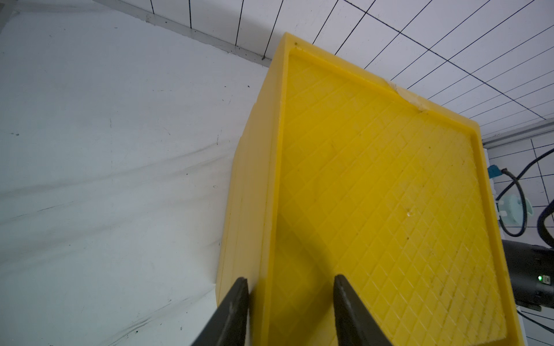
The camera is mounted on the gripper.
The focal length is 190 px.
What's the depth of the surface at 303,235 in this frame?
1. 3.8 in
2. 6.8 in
1.
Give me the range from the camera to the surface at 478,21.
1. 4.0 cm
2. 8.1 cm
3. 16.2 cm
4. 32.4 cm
4.
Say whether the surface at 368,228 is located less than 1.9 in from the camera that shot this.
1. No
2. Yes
1.
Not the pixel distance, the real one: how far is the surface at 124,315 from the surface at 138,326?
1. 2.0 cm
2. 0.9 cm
1.
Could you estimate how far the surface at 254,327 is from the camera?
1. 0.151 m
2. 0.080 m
2.
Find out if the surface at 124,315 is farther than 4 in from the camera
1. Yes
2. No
1.
